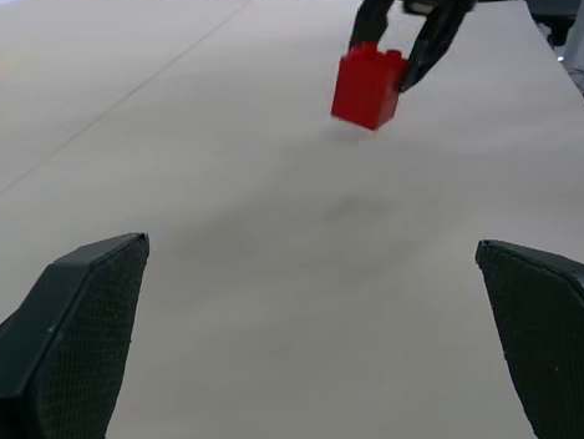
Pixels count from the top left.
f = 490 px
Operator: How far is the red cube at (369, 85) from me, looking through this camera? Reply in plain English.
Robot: The estimated depth of the red cube at (369, 85) from the camera is 12.3 inches.
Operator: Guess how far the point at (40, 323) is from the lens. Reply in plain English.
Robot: The depth of the point at (40, 323) is 2.5 inches.
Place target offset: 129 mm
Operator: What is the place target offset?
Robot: 129 mm
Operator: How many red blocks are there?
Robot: One.
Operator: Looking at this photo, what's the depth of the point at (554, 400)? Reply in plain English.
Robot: The estimated depth of the point at (554, 400) from the camera is 3.0 inches.
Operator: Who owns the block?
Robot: Can't tell from the photo.
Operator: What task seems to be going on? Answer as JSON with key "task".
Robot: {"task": "handling a block with a gripper"}
